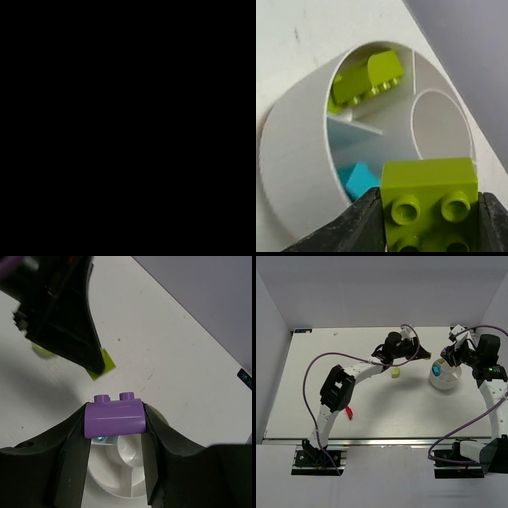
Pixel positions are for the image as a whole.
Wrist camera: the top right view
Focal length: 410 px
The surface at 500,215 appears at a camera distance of 110mm.
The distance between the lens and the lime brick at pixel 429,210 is 131mm.
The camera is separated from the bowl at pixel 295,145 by 246mm.
